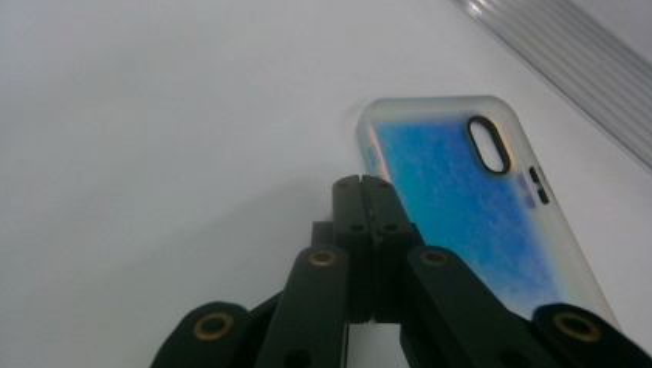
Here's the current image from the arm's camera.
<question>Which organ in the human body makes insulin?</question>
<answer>The pancreas</answer>
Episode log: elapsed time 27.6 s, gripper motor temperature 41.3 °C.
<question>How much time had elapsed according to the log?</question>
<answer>27.6 s</answer>
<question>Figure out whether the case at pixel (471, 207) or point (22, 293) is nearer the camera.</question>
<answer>Point (22, 293)</answer>
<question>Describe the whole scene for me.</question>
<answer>A dark gripper with its fingers together comes in from the bottom of the view, over a plain white surface. Just beyond it lies a phone case with a shiny blue back, pale translucent edges and an oval camera opening. Part of a clear, ridged object shows in the top right corner.</answer>
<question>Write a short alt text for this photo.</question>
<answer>A black robotic gripper reaches over a blue phone case with frosted edges on a white surface.</answer>
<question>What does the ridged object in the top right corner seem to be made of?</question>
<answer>It seems to be made of clear plastic.</answer>
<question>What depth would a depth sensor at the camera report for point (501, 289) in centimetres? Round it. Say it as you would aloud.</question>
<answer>Eleven centimetres</answer>
